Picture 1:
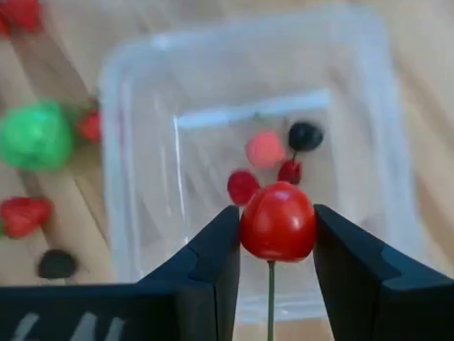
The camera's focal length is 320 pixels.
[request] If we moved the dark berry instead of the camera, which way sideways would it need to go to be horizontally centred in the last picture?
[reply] left
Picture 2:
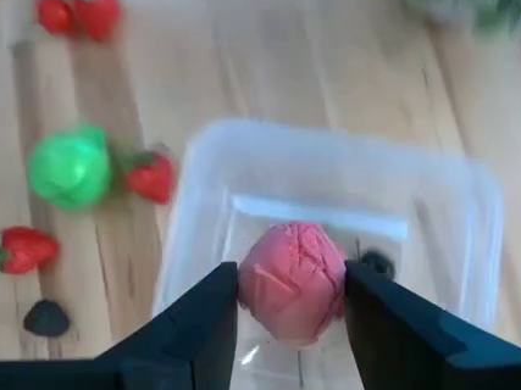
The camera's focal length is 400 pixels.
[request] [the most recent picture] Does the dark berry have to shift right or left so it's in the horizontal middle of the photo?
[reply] right
